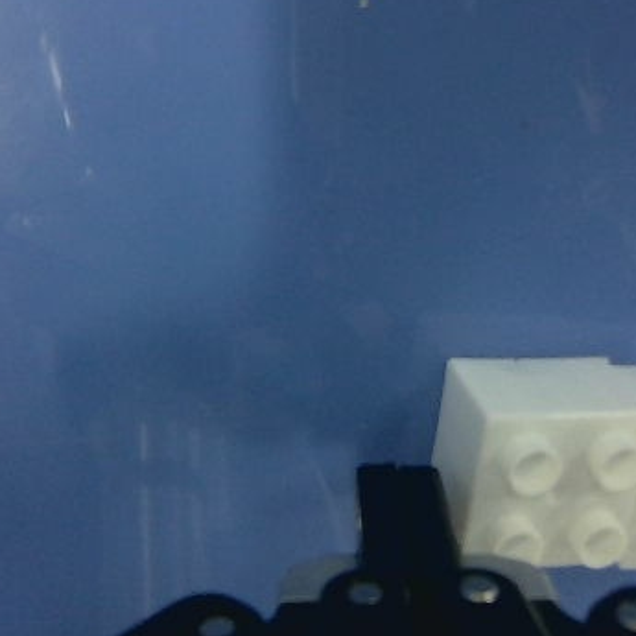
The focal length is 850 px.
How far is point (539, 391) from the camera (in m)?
0.148
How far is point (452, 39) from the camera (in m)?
0.138
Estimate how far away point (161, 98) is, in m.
0.132
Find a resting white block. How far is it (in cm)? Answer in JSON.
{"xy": [572, 459], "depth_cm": 14.4}
